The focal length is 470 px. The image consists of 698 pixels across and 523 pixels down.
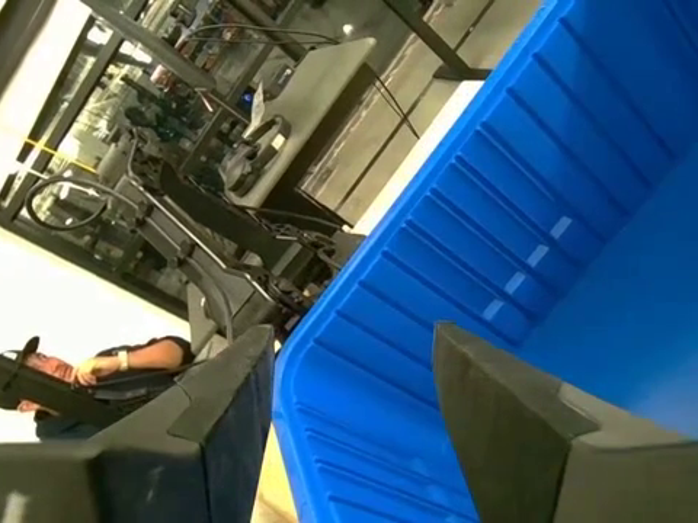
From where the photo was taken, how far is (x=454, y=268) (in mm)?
449

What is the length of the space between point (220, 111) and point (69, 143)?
1079mm

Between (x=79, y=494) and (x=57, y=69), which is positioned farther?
(x=57, y=69)

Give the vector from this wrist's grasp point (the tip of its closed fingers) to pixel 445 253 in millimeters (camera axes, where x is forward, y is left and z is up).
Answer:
(331, -85, 26)

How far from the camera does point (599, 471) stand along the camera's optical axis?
0.06 m

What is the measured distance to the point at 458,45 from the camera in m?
3.03

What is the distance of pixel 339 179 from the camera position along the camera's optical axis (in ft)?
10.86

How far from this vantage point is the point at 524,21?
259.8 cm

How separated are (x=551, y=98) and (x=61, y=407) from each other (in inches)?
28.47

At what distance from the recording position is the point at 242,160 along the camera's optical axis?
1.09 meters

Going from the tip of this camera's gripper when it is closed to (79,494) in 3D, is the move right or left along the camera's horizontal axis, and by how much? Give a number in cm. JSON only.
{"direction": "left", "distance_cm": 2.3}

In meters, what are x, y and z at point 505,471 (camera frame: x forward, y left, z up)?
(0.076, -0.025, -0.033)

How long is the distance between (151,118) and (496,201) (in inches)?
132.88

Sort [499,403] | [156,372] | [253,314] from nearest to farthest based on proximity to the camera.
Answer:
[499,403] < [253,314] < [156,372]

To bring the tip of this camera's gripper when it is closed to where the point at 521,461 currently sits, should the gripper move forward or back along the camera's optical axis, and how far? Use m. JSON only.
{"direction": "back", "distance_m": 0.038}

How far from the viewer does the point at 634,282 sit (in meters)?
0.43

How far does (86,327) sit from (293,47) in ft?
8.78

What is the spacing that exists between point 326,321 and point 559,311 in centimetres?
22.9

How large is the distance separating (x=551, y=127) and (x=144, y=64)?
3.48m

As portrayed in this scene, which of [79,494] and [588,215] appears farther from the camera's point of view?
[588,215]

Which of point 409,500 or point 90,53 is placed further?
point 90,53

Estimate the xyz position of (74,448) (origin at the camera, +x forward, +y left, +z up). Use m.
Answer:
(0.035, 0.021, -0.014)

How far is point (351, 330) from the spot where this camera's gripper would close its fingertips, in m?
0.33

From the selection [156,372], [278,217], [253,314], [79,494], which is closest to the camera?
[79,494]

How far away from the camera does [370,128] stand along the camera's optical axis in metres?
3.36

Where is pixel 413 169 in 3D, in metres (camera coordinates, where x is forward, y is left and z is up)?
(0.878, -0.116, 0.169)

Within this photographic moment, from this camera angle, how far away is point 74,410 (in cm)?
65.7
